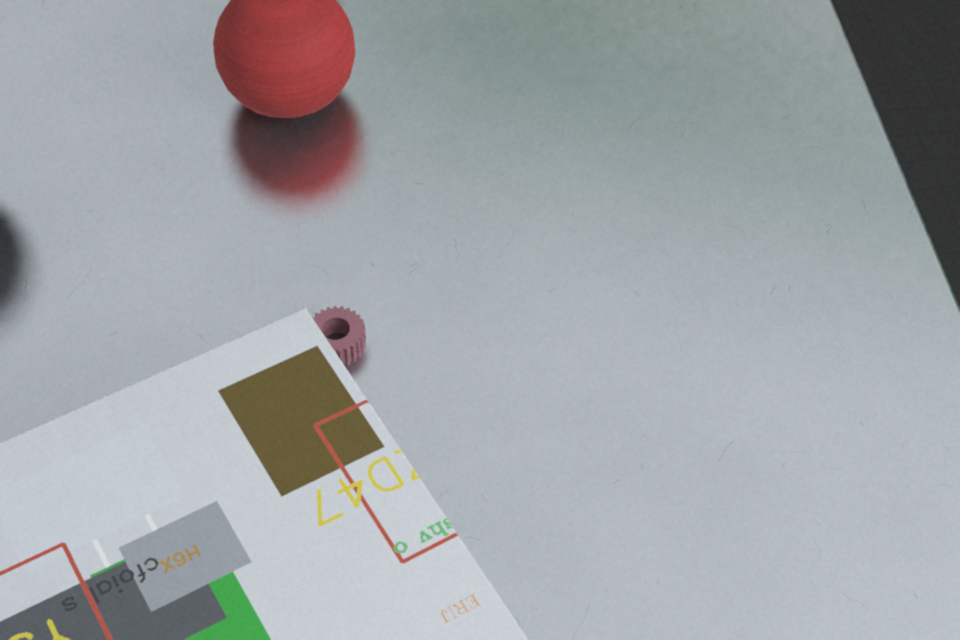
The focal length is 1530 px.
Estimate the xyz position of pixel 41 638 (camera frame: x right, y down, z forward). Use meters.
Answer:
(-0.141, 0.102, 0.493)

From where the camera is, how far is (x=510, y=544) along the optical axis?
58.2 centimetres

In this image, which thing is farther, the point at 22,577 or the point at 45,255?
the point at 45,255

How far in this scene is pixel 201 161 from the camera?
0.704m

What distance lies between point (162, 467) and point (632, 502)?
181 millimetres

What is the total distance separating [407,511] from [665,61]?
0.317 m

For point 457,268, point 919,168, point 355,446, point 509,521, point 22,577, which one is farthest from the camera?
point 919,168

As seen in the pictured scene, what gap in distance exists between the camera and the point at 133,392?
0.553 metres

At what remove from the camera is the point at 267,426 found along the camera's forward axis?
54.5 cm

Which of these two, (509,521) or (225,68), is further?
(225,68)

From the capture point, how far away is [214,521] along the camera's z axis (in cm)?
52.0

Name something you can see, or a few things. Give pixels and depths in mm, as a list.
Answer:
- gear (344, 326): 639 mm

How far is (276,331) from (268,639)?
0.412 feet

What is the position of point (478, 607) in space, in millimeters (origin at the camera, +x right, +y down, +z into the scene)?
(0, 94, 501)

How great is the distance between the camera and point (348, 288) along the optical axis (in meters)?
0.658

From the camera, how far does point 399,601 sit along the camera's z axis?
50.3cm

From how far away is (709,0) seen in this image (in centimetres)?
77.7

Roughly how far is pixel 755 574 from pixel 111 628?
9.30 inches
